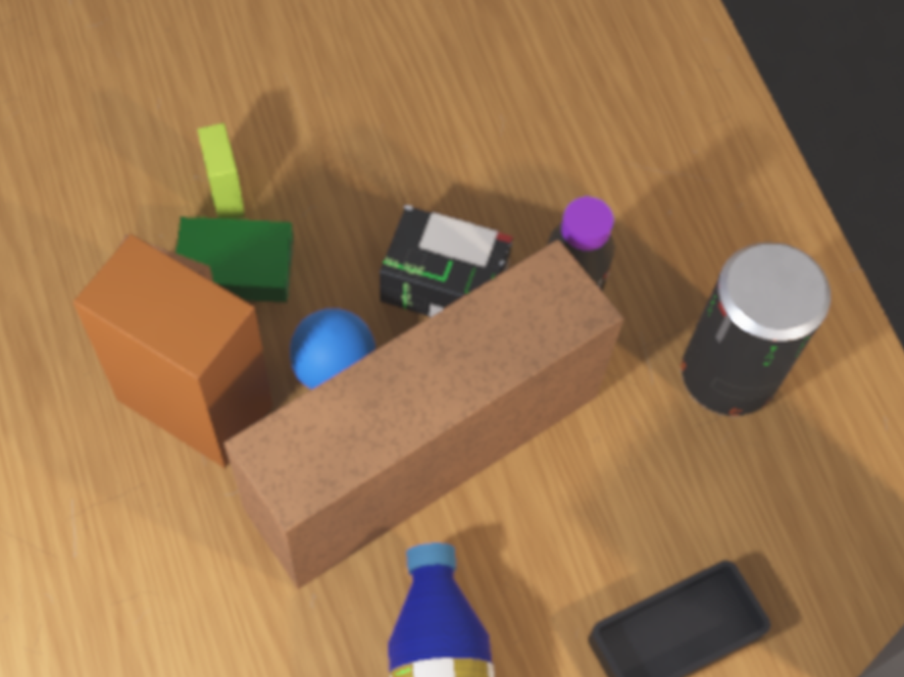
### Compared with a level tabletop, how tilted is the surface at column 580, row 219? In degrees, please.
1

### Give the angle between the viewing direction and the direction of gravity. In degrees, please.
27

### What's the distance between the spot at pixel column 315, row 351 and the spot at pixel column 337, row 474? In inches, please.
5.0

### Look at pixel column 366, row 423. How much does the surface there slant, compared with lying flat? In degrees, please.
0

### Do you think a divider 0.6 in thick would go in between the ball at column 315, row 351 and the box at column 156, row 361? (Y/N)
Y

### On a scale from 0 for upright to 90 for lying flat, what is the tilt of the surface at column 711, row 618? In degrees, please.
90

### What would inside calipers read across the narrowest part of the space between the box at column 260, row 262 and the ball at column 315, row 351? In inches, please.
1.3

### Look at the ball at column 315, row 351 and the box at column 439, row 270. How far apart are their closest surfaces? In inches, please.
1.3

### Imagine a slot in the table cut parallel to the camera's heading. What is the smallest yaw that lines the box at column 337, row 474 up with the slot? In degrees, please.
50

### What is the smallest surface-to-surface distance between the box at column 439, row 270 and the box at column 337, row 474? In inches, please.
0.6

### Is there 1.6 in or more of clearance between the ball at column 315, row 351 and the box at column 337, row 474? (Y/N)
N

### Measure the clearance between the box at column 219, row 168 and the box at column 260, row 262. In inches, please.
0.4

